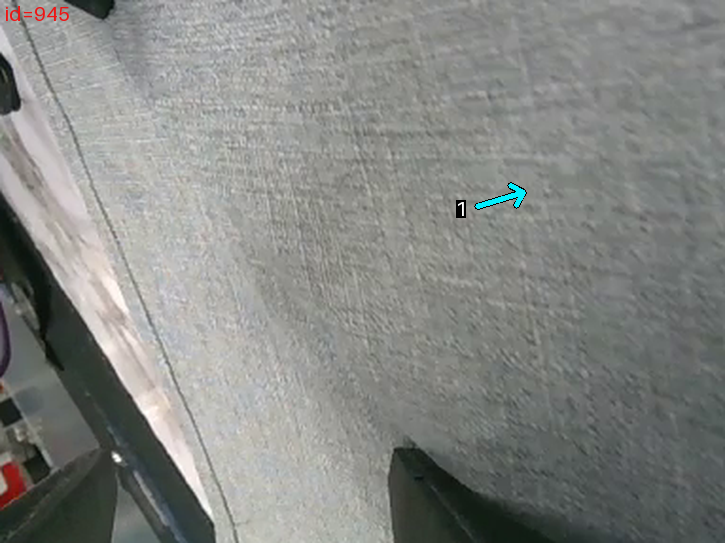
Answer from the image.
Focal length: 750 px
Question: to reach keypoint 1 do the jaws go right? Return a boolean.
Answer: True

